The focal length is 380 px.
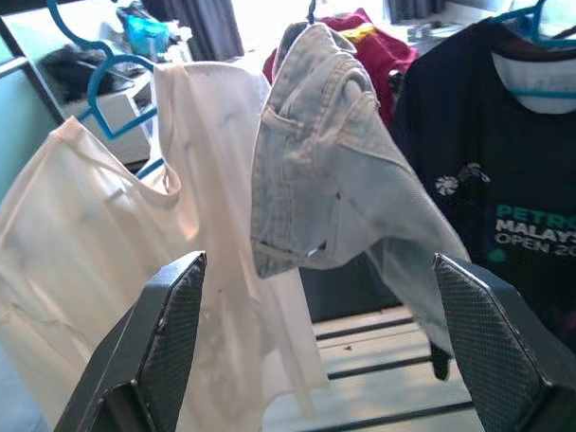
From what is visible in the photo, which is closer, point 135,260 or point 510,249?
point 135,260

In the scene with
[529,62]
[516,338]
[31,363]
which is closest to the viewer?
[516,338]

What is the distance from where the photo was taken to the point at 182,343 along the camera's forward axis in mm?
86

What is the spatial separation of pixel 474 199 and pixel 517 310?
20.25 inches

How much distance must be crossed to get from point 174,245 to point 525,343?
14.14 inches

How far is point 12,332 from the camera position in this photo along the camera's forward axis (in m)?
0.307

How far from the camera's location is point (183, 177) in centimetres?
39.0

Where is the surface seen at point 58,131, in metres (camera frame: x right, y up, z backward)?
(-0.185, 0.068, -0.308)

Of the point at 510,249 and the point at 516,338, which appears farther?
the point at 510,249

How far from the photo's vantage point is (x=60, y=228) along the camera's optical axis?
0.323 metres

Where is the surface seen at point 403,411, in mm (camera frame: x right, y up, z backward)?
(255, -433, -843)

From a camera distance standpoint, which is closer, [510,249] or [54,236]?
[54,236]

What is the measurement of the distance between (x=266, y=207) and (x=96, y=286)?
170 millimetres

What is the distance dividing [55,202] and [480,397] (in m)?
0.336

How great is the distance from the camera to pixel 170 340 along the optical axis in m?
0.079

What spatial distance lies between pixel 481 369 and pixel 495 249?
0.544 meters

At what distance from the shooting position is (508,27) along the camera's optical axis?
0.434 meters

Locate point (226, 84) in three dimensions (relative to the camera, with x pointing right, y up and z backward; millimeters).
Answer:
(-62, 133, -386)

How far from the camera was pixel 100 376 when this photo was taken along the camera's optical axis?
68 mm

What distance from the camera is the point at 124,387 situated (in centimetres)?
6.6

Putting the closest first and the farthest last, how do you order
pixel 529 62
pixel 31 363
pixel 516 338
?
pixel 516 338 < pixel 31 363 < pixel 529 62

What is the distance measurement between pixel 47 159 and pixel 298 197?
0.209 metres

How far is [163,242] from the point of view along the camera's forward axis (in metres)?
0.385
